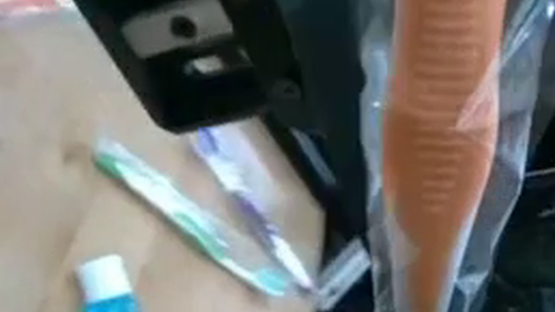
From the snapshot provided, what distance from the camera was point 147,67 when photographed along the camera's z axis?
17.2 cm

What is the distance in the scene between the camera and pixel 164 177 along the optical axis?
45.6 centimetres

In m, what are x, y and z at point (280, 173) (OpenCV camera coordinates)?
(0.004, 0.016, 0.616)

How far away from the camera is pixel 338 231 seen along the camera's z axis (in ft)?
2.225

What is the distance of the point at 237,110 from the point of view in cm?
17.8

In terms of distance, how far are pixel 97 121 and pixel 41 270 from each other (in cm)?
10.8

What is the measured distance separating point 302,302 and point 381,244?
1.601ft

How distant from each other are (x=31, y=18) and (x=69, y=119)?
59mm

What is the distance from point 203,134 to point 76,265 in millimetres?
167

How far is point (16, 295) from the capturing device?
0.319 meters

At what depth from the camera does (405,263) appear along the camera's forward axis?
85mm

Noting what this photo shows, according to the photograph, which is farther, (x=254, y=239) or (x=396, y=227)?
(x=254, y=239)

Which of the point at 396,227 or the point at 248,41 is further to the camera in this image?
the point at 248,41

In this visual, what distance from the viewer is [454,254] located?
0.084 meters

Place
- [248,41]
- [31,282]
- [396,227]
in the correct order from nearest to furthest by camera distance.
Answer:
[396,227] < [248,41] < [31,282]

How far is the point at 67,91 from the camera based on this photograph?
1.328ft

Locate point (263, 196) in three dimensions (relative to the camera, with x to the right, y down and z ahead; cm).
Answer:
(-1.0, 3.4, 57.2)

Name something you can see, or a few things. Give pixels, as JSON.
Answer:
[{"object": "orange toothbrush", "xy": [433, 140]}]
